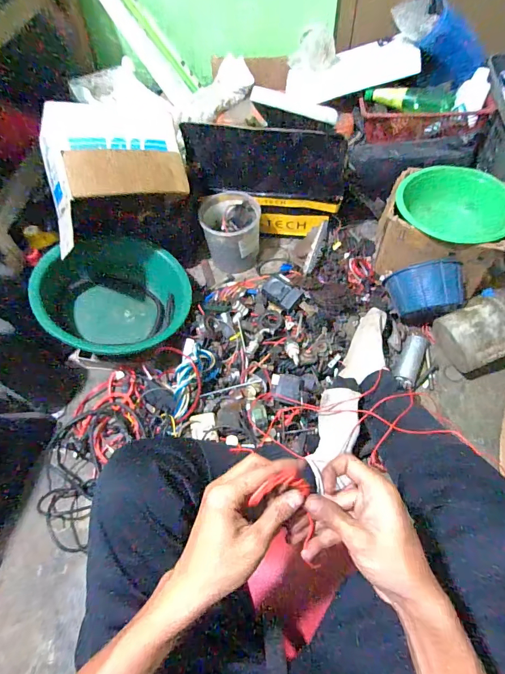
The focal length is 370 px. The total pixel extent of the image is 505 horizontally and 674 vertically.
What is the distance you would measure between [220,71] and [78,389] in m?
0.98

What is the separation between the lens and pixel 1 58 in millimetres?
788

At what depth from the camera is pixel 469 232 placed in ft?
3.30

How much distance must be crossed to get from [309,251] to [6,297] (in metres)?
0.77

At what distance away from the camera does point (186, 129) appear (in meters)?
0.94

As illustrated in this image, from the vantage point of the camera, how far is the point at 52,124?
0.78m

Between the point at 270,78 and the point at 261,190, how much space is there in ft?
1.01

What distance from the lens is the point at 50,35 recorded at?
888 mm

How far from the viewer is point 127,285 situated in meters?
1.00

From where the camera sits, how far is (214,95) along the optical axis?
1051mm

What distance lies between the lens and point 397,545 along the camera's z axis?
307 mm

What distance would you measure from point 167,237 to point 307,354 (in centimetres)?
51.9

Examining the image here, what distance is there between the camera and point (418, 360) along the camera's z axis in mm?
883

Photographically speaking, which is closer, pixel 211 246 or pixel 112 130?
pixel 112 130

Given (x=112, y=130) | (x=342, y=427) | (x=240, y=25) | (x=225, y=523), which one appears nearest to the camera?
(x=225, y=523)

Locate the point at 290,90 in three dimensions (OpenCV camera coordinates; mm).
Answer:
(106, -686, 1022)

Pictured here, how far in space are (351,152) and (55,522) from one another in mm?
1167

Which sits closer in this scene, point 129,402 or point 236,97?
point 129,402

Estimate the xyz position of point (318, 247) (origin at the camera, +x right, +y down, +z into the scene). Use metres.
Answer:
(0.189, -0.256, 1.053)

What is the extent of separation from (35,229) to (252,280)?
0.58 meters

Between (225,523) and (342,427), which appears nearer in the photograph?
(225,523)

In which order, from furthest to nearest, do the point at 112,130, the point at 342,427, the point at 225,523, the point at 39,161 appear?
the point at 39,161 → the point at 112,130 → the point at 342,427 → the point at 225,523

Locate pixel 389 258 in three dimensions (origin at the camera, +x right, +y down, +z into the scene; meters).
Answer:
(0.383, -0.219, 1.024)
